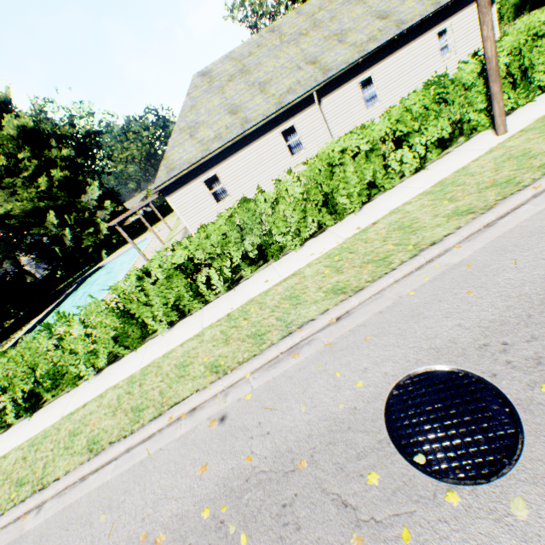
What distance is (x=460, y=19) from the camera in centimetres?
1480

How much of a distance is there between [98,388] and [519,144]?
11.2 m

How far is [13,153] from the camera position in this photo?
30703 mm

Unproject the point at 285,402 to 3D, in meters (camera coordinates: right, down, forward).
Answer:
(0.18, 1.80, 3.77)

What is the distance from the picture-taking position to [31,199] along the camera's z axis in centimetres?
3312

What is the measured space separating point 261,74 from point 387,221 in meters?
14.4

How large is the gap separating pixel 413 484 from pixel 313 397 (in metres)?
1.42

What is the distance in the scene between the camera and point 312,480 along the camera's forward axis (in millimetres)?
2818

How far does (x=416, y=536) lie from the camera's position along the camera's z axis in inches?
84.0

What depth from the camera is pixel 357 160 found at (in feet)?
22.5

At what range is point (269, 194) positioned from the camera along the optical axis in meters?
7.02

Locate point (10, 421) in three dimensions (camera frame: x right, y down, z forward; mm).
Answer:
(-6963, 3974, 7246)

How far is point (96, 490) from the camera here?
4.25 meters

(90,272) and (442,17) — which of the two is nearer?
(442,17)

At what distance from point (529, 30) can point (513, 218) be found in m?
6.10

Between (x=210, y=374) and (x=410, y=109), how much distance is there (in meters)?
7.65

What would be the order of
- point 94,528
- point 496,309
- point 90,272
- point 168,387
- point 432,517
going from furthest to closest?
point 90,272
point 168,387
point 94,528
point 496,309
point 432,517

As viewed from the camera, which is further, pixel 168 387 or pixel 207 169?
pixel 207 169

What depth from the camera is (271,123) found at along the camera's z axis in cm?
1463

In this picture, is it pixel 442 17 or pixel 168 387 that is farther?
pixel 442 17

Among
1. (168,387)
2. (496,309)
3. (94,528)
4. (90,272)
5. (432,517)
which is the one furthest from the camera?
(90,272)

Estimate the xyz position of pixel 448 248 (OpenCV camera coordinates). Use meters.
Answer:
(2.94, -0.41, 4.55)

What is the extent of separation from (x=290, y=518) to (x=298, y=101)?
1617cm
